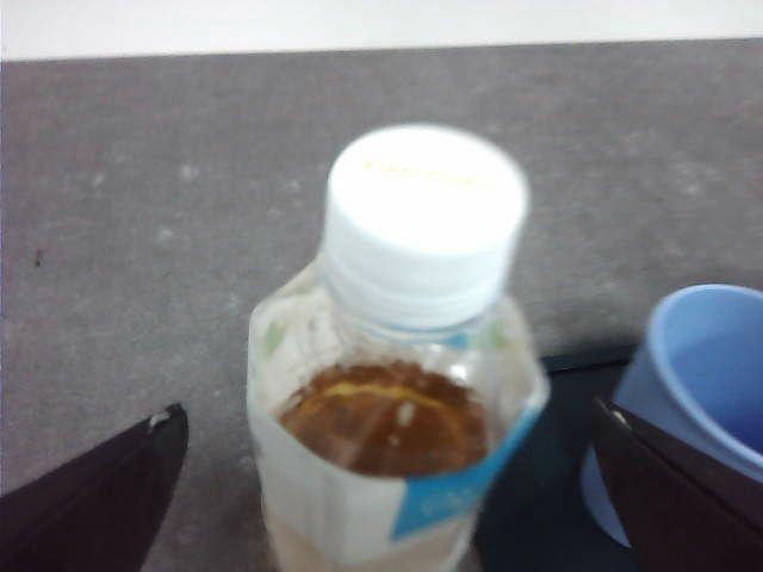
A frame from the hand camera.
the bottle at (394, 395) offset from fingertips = Left 0.000 meters, then up 0.005 meters, then forward 0.001 meters
